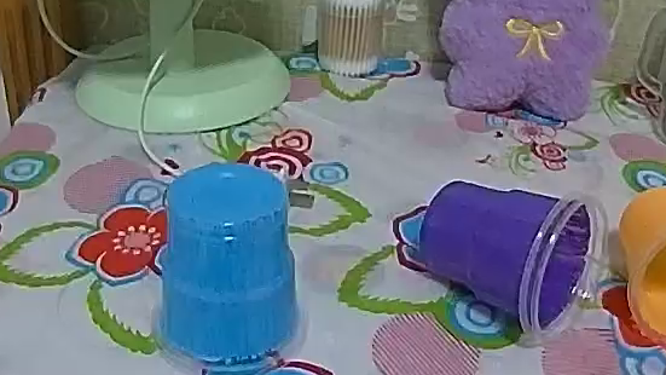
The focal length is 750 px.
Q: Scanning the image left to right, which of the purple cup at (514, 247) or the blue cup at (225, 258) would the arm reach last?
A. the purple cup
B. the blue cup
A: A
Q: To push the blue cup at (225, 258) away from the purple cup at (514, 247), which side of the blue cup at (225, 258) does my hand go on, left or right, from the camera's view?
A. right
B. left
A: A
